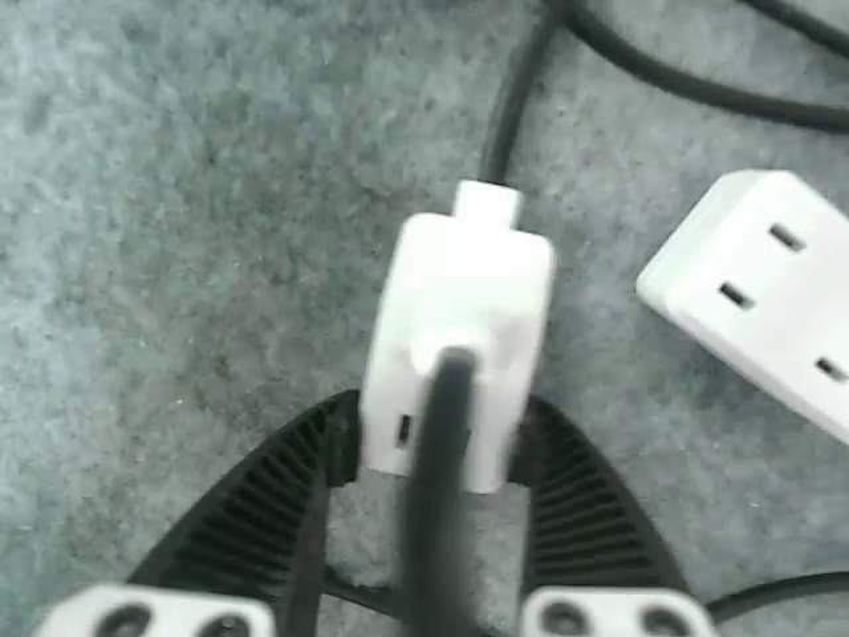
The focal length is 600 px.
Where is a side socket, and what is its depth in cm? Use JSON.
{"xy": [771, 291], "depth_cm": 9.9}
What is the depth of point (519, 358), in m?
0.105
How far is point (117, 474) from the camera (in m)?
0.138
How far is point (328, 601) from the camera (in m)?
0.138
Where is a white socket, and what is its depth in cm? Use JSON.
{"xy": [464, 287], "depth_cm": 10.4}
